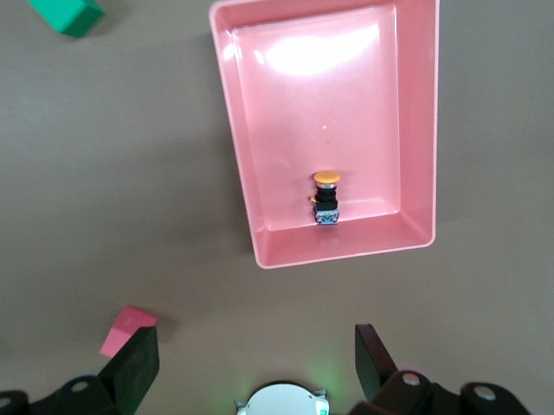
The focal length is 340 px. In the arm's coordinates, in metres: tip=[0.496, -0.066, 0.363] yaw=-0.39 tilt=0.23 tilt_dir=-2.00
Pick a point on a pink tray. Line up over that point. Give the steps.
Pink tray: pixel (330, 79)
Where the gripper would land: (271, 166)
Gap right in the picture ≈ 0.084 m
Gap up in the picture ≈ 0.123 m
Picture right, in the arm's axes = (cos(yaw), sin(yaw)) = (cos(-0.39), sin(-0.39)) = (0.925, -0.380)
Picture up, in the arm's axes = (-sin(yaw), cos(yaw)) = (0.380, 0.925)
Move = gap right × picture right + gap up × picture up = 0.084 × (0.925, -0.380) + 0.123 × (0.380, 0.925) = (0.124, 0.082) m
Goal = tip + move = (0.496, -0.066) + (0.124, 0.082) = (0.620, 0.016) m
Length of the move = √(0.124² + 0.082²) = 0.149 m
Lined up before moving (within 0.02 m)? 0.149 ≥ 0.02, so no
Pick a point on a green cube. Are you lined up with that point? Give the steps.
Green cube: pixel (72, 17)
Where the gripper would land: (271, 166)
Gap right in the picture ≈ -0.230 m
Gap up in the picture ≈ 0.194 m
Picture right, in the arm's axes = (cos(yaw), sin(yaw)) = (cos(-0.39), sin(-0.39)) = (0.925, -0.380)
Picture up, in the arm's axes = (-sin(yaw), cos(yaw)) = (0.380, 0.925)
Move = gap right × picture right + gap up × picture up = -0.230 × (0.925, -0.380) + 0.194 × (0.380, 0.925) = (-0.139, 0.267) m
Goal = tip + move = (0.496, -0.066) + (-0.139, 0.267) = (0.357, 0.201) m
Length of the move = √((-0.139)² + 0.267²) = 0.301 m
Lined up (within 0.02 m)? 0.301 ≥ 0.02, so no
